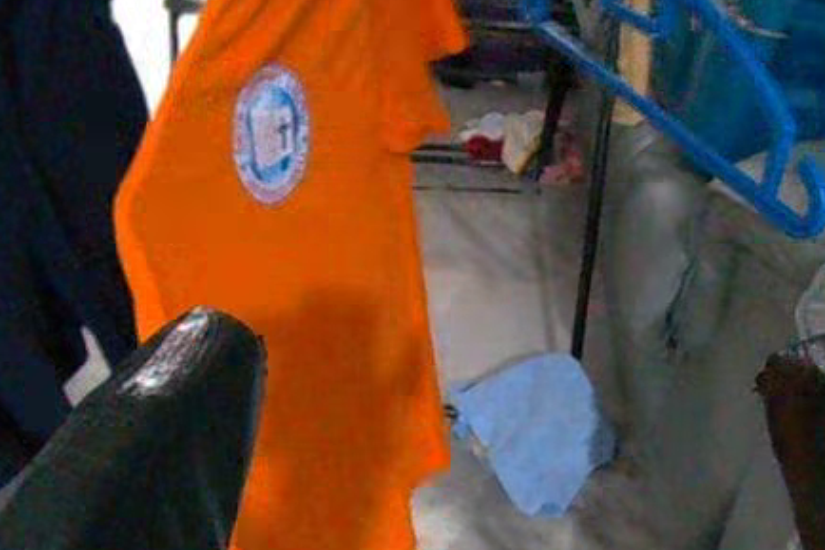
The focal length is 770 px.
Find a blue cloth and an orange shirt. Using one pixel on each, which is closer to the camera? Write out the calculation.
Blue cloth: at (540, 429), depth: about 109.7 cm
Orange shirt: at (267, 196), depth: about 45.8 cm
Comparison: 45.8 < 109.7
Answer: orange shirt
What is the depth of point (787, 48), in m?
0.769
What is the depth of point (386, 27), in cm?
54.5
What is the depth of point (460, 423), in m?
1.126
